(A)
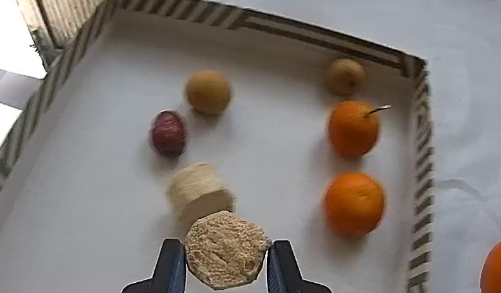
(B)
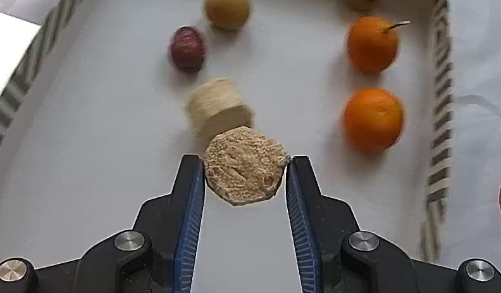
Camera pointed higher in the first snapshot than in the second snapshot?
Yes.
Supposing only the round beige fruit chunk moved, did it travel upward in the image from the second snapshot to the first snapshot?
No.
